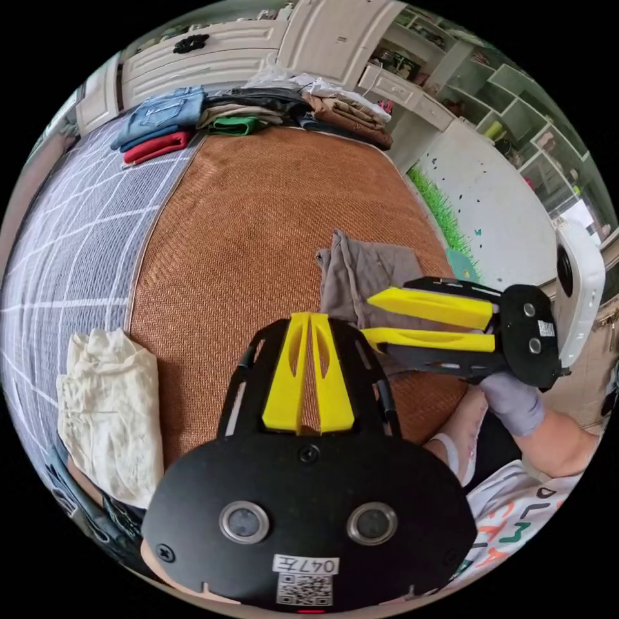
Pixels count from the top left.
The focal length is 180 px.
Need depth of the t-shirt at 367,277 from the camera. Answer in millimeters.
~523 millimeters
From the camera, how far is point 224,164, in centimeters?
~56.5 centimeters
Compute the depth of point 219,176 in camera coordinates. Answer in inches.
~21.3 inches
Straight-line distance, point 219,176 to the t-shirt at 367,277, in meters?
~0.695 meters
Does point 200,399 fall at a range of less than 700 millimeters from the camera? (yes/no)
Yes
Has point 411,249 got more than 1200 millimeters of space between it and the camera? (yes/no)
No
